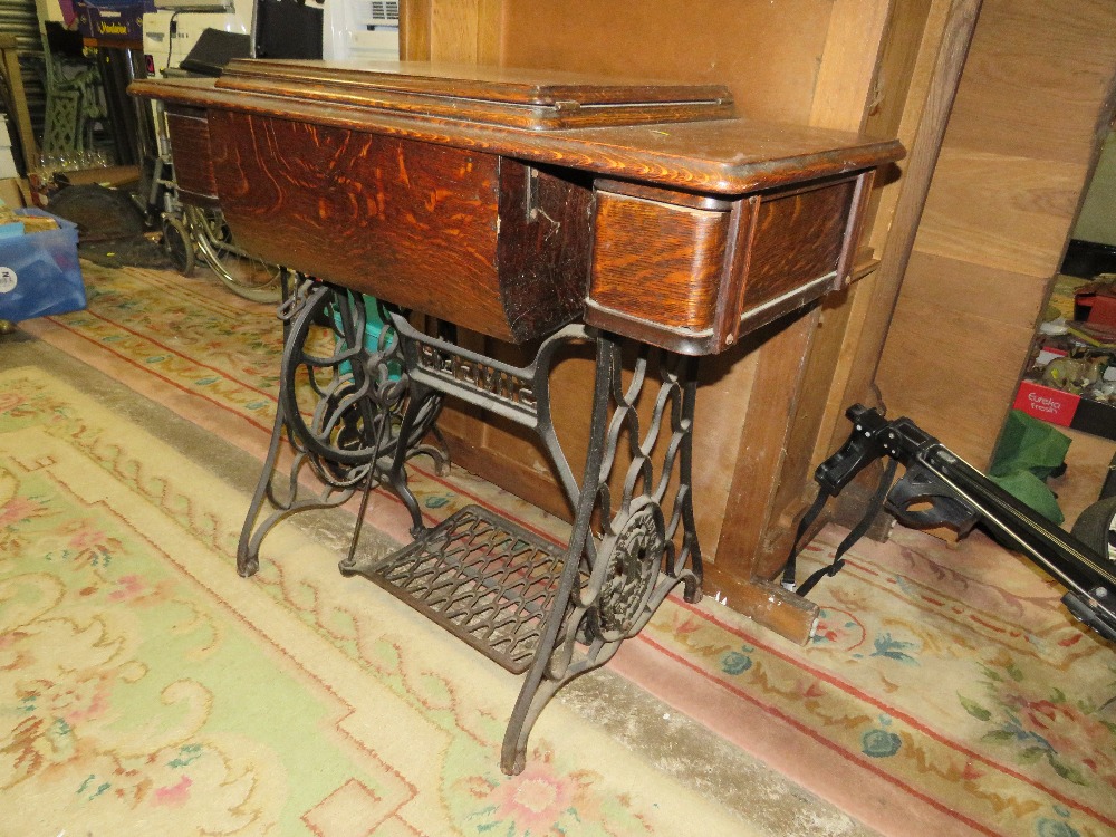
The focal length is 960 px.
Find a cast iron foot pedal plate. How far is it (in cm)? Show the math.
Position in the image: (477, 581)
Edge pixels: (343, 561), (552, 604)
Size in the image = sqrt((552 - 343)**2 + (604 - 561)**2) = 213 px
True size ~ 34.6 cm
Depth = focal length * true size / size in the image = 960 * 34.6 / 213 = 155.9 cm
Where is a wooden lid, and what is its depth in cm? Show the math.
Position in the image: (484, 94)
Edge pixels: (221, 80), (730, 107)
Size in the image = sqrt((730 - 221)**2 + (107 - 80)**2) = 510 px
True size ~ 60.8 cm
Depth = focal length * true size / size in the image = 960 * 60.8 / 510 = 114.4 cm
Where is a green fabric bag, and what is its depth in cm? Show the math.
Position in the image: (1029, 462)
Edge pixels: (1019, 410), (1044, 516)
Size in the image = sqrt((1044 - 1019)**2 + (516 - 410)**2) = 109 px
True size ~ 21.5 cm
Depth = focal length * true size / size in the image = 960 * 21.5 / 109 = 189.4 cm
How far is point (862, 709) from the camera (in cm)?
139.3
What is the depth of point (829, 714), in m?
1.379
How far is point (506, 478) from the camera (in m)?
1.854
